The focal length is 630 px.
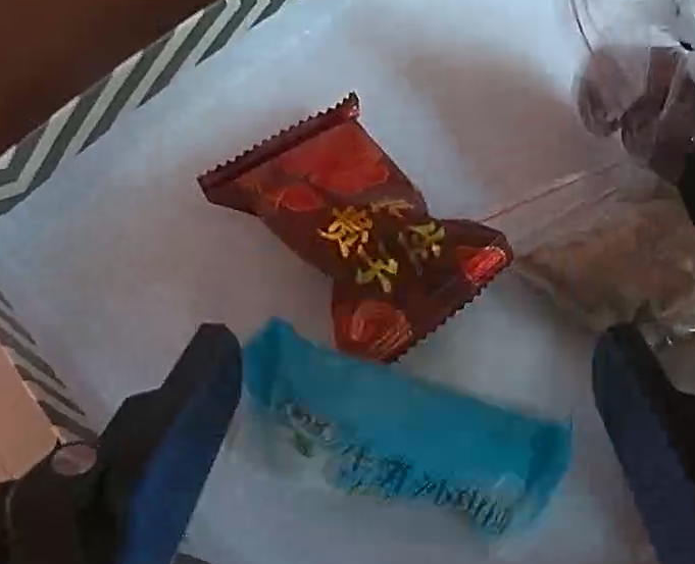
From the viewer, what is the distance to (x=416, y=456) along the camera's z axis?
13.3 cm

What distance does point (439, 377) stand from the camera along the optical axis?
0.532 feet

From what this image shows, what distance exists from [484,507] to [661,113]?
107mm

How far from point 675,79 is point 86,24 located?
0.21 metres

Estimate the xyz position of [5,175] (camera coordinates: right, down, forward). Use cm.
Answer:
(-9.3, -2.4, 14.9)

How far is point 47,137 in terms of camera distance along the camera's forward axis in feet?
0.50

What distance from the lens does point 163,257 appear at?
0.17 meters

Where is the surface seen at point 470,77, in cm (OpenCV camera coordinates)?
(4.1, -6.8, 19.7)

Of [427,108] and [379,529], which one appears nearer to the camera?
[379,529]

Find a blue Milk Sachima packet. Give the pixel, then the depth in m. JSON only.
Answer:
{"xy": [403, 448], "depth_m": 0.132}

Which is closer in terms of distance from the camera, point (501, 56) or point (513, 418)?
point (513, 418)

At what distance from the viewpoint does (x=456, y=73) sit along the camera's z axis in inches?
7.76

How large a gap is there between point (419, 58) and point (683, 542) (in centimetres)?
17.1

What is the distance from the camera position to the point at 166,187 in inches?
7.10

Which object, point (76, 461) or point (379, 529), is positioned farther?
point (379, 529)

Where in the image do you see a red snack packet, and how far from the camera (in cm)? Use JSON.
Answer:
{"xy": [368, 238], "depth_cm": 14.6}

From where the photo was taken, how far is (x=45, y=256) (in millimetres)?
173

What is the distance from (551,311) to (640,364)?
7.3 centimetres

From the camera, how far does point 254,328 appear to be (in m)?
0.17
